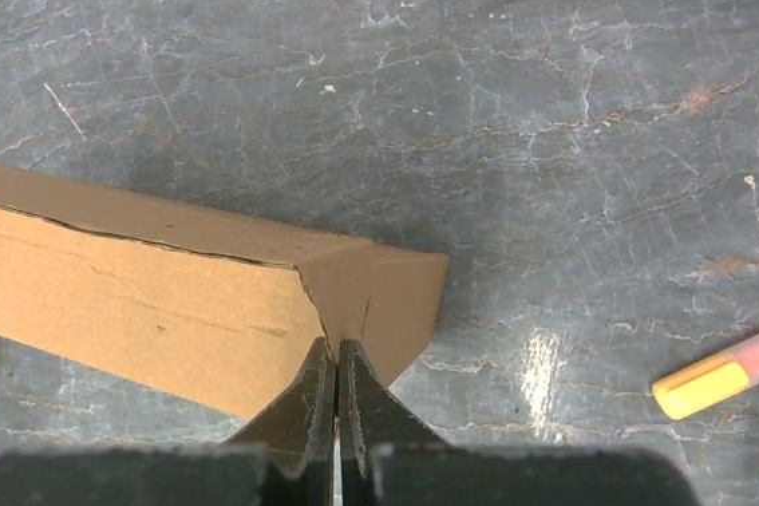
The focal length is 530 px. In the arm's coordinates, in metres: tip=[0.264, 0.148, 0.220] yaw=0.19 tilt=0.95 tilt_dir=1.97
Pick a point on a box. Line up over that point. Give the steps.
Box: pixel (201, 304)
Spot straight below the gripper: (404, 330)
Gap right in the picture: about -0.053 m
Gap up in the picture: about 0.012 m
Picture right, in the arm's axes = (cos(yaw), sin(yaw)) = (cos(0.19), sin(0.19)) = (0.982, 0.189)
Picture up, in the arm's axes = (-sin(yaw), cos(yaw)) = (-0.189, 0.982)
Move = gap right * picture right + gap up * picture up = -0.053 * (0.982, 0.189) + 0.012 * (-0.189, 0.982) = (-0.054, 0.002) m
Target = tip + move = (0.264, 0.148) + (-0.054, 0.002) = (0.210, 0.150) m
Distance to move = sqrt((-0.054)^2 + 0.002^2) = 0.054 m
Lined up before the move (within 0.02 m)? 0.054 >= 0.02, so no
